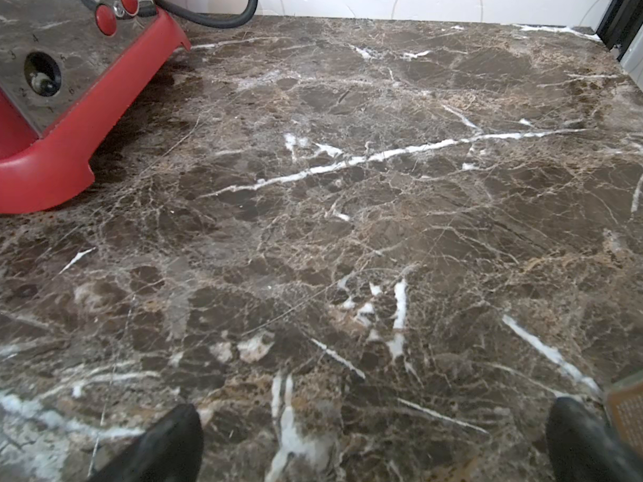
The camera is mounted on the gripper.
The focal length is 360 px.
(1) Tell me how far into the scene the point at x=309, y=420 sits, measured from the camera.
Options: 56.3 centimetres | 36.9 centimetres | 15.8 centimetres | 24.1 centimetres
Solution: 15.8 centimetres
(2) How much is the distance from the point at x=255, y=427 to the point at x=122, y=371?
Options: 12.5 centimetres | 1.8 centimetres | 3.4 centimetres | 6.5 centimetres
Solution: 6.5 centimetres
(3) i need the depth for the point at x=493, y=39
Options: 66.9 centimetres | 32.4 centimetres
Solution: 32.4 centimetres
